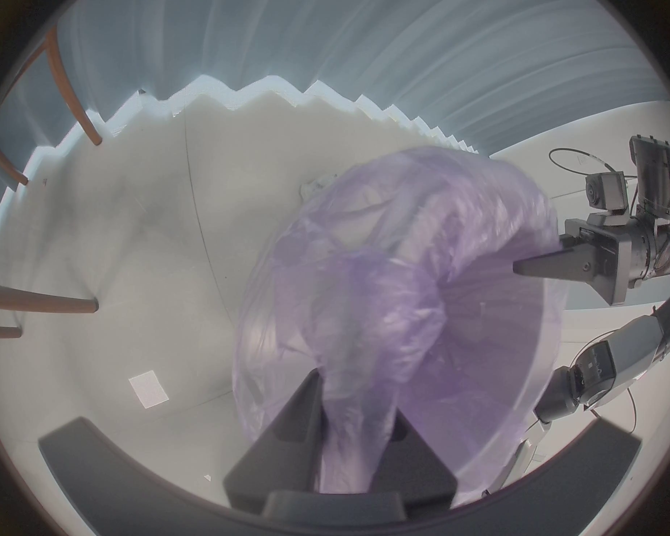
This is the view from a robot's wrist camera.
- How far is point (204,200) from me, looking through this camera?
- 0.369 m.
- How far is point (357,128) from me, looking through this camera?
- 0.626 m.
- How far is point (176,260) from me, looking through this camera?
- 0.326 m.
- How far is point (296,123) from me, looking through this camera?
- 0.517 m.
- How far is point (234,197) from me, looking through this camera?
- 0.412 m.
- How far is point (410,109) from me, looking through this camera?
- 0.686 m.
